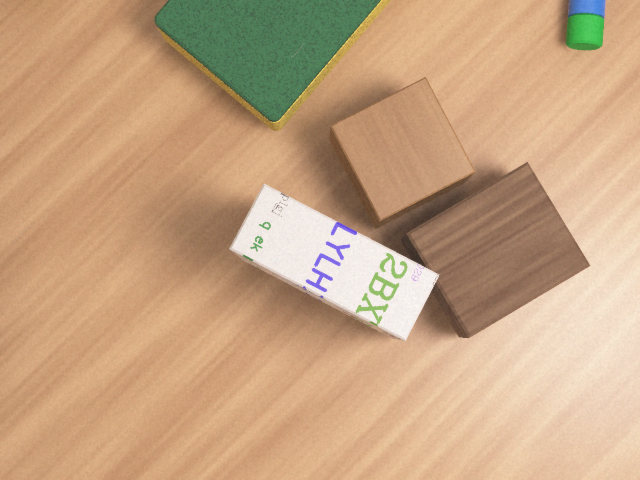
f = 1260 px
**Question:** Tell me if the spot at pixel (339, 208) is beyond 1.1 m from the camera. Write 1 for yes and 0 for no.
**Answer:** 0

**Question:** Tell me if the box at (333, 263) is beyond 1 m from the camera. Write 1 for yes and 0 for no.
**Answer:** 0

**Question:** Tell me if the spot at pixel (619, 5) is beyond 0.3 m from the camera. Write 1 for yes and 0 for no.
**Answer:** 1

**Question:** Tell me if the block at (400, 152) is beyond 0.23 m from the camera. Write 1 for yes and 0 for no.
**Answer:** 1

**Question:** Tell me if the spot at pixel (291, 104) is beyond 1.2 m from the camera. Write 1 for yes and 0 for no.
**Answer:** 0

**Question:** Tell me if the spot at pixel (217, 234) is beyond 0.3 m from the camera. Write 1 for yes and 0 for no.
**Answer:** 1

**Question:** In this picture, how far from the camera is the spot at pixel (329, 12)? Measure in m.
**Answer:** 0.532 m

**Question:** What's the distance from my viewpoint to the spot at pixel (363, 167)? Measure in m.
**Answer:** 0.514 m

